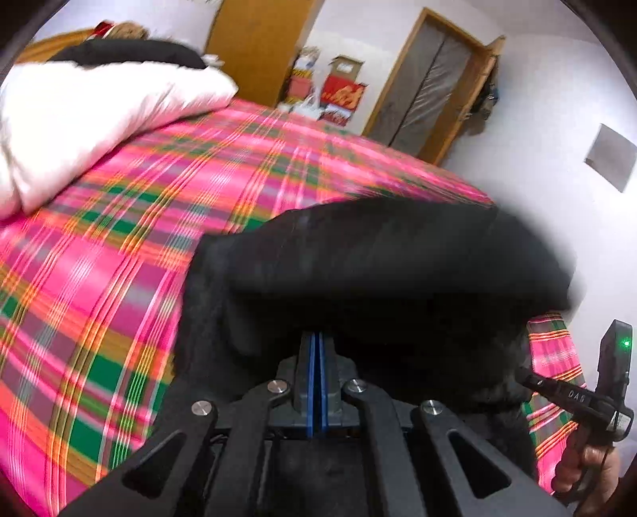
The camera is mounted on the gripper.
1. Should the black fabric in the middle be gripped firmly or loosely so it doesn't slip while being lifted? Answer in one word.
Firmly
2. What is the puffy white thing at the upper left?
A pillow or folded bedding
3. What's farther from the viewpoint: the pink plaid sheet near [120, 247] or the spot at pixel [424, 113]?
The spot at pixel [424, 113].
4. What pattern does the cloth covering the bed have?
It has a bright plaid pattern of crossing stripes in pink, green, yellow and other colours.
